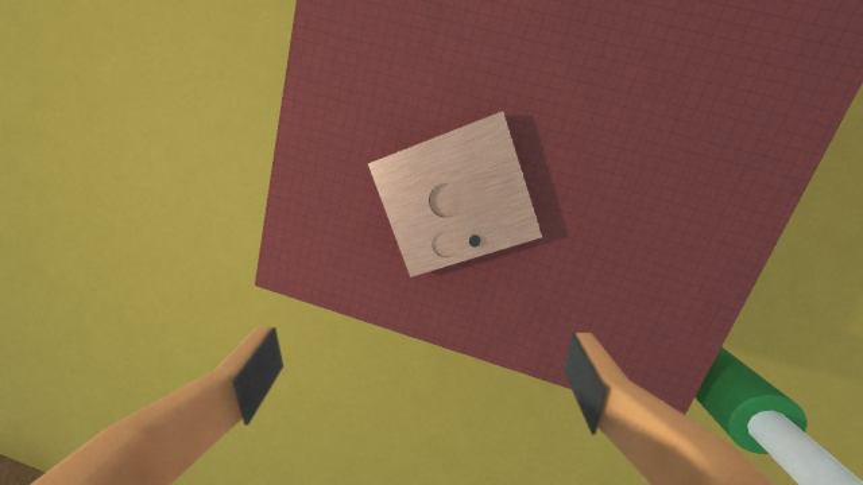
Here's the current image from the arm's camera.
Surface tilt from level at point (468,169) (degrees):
0
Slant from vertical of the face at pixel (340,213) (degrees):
90
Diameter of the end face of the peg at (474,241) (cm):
1.4
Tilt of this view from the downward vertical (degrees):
15
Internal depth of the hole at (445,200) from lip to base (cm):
1.0
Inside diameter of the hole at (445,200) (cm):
4.4
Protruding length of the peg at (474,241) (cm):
0.9
